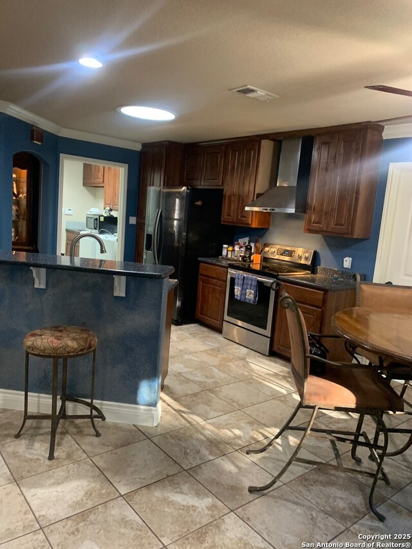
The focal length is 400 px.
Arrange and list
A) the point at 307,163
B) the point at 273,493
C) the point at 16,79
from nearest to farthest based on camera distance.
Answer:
the point at 273,493, the point at 16,79, the point at 307,163

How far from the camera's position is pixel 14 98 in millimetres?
3775

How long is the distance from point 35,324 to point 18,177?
150 inches

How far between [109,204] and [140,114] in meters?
3.08

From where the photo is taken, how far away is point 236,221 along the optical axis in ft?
15.9

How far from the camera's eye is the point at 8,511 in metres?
1.75

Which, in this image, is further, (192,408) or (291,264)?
(291,264)

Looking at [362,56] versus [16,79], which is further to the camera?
[16,79]

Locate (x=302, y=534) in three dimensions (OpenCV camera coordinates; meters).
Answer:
(0.43, 1.15, 1.75)

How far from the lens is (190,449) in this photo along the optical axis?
233cm

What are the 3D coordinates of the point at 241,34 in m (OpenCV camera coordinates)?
(0.19, -1.26, 2.08)

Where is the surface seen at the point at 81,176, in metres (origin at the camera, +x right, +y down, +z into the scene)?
(-2.36, -1.87, 7.51)

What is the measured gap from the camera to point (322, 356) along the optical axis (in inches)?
88.4

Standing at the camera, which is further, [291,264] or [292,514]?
[291,264]

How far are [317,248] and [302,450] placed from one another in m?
2.41

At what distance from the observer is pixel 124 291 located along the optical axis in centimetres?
246

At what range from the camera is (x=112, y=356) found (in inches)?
100.0

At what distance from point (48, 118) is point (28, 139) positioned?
34 cm

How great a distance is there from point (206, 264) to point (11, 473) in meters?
3.22

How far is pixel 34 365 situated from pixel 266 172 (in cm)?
324

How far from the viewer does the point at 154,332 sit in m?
2.50

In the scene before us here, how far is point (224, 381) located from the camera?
3.36 metres

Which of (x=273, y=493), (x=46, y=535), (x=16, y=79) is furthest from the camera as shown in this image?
(x=16, y=79)
